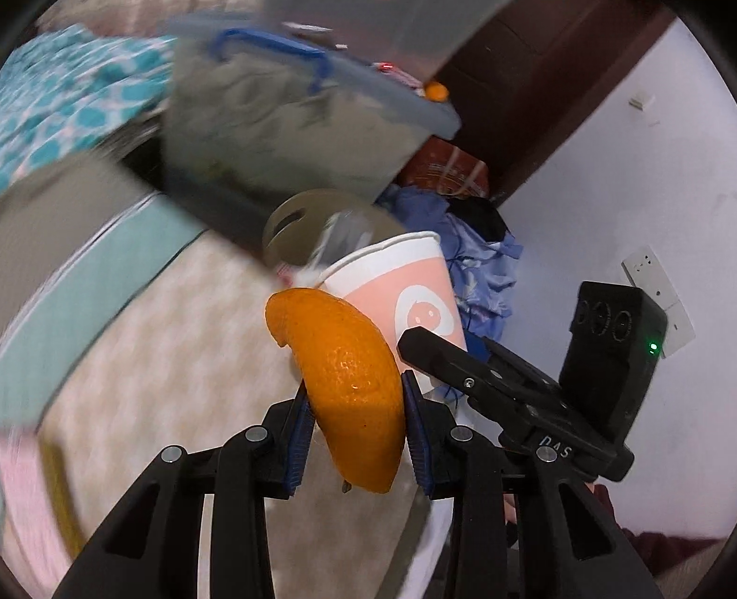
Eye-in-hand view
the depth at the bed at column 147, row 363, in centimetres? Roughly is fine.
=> 15cm.
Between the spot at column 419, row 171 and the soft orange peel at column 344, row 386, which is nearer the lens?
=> The soft orange peel at column 344, row 386.
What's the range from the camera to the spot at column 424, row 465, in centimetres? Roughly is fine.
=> 7cm.
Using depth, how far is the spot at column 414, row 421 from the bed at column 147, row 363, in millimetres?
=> 181mm.
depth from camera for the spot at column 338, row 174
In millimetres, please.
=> 374mm.
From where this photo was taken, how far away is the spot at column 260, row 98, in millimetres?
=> 285mm.
